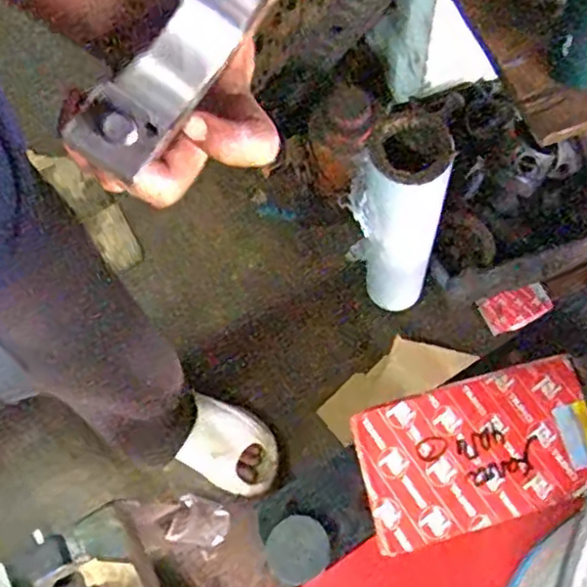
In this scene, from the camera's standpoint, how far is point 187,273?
136.3 cm

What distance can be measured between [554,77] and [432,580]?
53.6 cm

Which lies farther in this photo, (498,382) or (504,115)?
(504,115)

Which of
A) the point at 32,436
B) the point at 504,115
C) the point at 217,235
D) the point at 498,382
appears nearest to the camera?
the point at 498,382

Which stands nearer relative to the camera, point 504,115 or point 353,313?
point 504,115

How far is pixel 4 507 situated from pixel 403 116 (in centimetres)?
93.4

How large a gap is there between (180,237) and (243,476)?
1.572ft

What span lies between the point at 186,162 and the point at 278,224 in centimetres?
101.1

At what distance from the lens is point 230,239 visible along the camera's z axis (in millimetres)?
1353

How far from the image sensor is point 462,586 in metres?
0.449

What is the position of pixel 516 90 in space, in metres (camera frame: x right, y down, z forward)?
(0.252, -0.229, 0.733)

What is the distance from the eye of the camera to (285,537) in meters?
0.471

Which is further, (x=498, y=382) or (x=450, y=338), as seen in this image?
(x=450, y=338)

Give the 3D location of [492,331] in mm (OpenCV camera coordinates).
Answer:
(374, 71, 1263)

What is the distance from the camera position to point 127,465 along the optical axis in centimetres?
119.8

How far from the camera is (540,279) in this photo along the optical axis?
1.203 m

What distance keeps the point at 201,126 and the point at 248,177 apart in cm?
105.8

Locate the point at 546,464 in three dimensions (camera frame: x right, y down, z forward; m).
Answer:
(0.165, 0.111, 0.443)

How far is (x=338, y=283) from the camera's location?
50.22 inches

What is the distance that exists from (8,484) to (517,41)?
105.7 centimetres

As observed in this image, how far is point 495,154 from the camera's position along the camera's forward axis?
1119 millimetres

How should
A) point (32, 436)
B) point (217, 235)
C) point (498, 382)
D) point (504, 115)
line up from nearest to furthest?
point (498, 382), point (504, 115), point (32, 436), point (217, 235)

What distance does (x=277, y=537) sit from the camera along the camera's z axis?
473 millimetres
